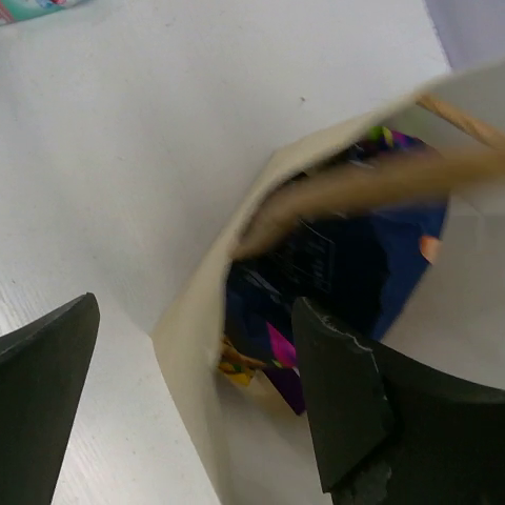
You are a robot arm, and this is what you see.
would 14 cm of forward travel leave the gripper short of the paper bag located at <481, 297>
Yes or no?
No
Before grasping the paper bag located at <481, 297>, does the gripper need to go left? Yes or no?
No
